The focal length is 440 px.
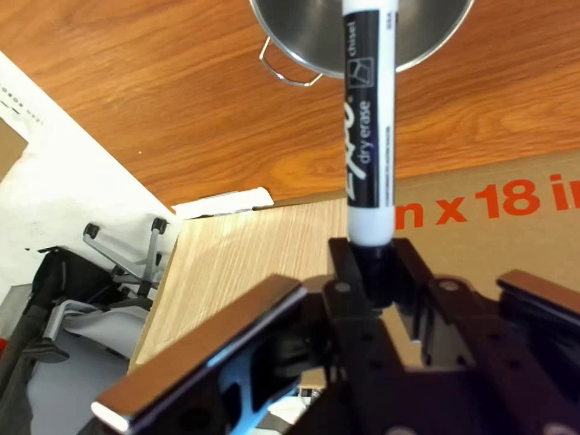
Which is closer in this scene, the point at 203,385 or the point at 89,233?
the point at 203,385

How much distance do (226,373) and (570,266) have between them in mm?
267

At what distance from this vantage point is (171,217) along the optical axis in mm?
1932

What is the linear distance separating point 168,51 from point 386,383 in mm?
295

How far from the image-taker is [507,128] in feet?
1.023

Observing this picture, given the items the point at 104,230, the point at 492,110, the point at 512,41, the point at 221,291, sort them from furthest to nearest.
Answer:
the point at 104,230 > the point at 221,291 > the point at 492,110 > the point at 512,41

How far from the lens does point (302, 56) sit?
0.730ft

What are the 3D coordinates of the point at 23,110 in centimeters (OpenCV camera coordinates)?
(-86.5, -34.9, 146.2)

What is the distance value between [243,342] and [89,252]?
2.525m

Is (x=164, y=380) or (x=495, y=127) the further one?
(x=495, y=127)

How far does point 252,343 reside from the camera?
0.107m

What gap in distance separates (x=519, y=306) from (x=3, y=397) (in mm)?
2101

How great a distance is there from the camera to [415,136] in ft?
1.096

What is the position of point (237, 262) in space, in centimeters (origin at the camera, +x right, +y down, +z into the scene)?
(-5.0, 4.3, 42.8)

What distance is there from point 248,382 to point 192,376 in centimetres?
2.0

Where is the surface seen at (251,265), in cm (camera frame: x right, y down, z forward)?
(-3.6, 4.5, 41.7)

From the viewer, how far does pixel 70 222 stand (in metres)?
2.146

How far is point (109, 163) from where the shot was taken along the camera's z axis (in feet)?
5.534

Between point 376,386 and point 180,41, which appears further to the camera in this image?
point 180,41

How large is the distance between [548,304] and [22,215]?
2.475m

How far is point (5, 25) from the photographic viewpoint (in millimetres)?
323

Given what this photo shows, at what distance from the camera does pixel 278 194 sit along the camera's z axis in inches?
16.56

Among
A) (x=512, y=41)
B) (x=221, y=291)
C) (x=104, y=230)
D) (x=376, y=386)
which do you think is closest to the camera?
(x=376, y=386)
